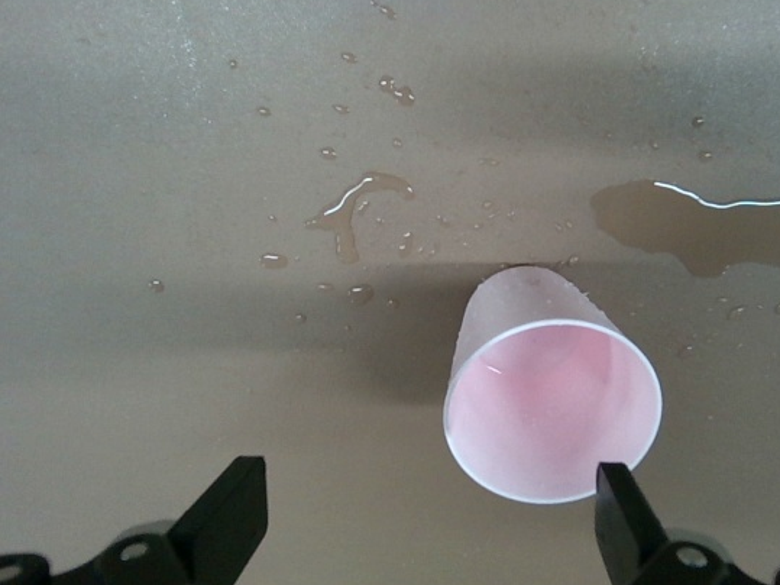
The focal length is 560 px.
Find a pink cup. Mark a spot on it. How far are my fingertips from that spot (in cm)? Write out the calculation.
Where the fingertips would meet: pixel (432, 492), depth ≈ 16.4 cm
Pink cup: pixel (526, 346), depth ≈ 27.9 cm
Forward = object depth - fingertip depth = 27.9 - 16.4 = 11.5 cm
Right of the fingertips ≈ 3.9 cm
Down from the fingertips ≈ -2.9 cm
Straight-line distance = √(forward² + right² + down²) = √(11.5² + 3.9² + (-2.9)²) = 12.5 cm
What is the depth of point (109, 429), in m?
0.29
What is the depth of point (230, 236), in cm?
25.8
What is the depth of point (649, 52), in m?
0.23
